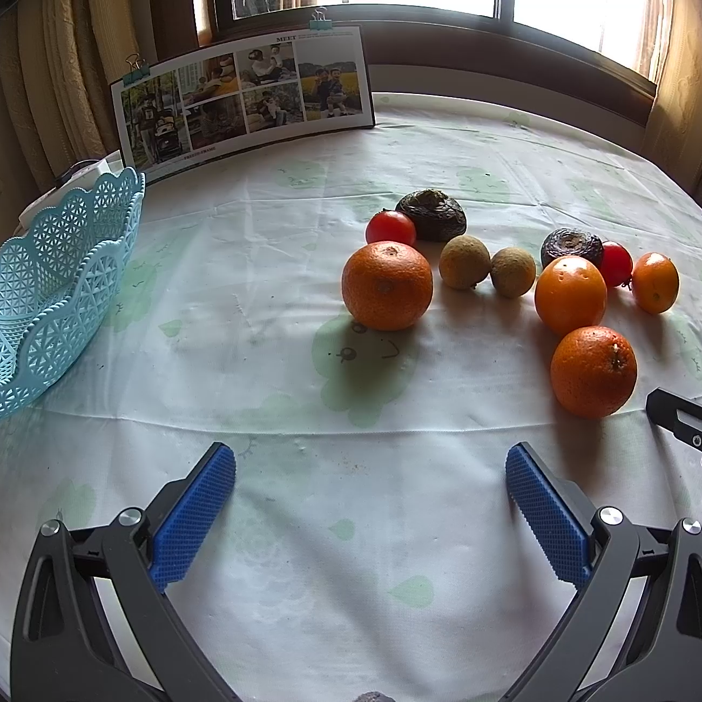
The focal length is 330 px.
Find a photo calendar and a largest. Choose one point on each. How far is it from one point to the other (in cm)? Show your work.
Photo calendar: at (244, 100), depth ~ 26.1 cm
Largest: at (386, 286), depth ~ 12.6 cm
Difference across the image ~ 28.2 cm
Depth difference = 26.1 - 12.6 = 13.5 cm
Straight-line distance = sqrt(difference across the image**2 + depth difference**2) = sqrt(28.2**2 + 13.5**2) = 31.3 cm
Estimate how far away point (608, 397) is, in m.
0.102
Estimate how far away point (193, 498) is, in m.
0.078
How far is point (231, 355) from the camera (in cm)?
13.9
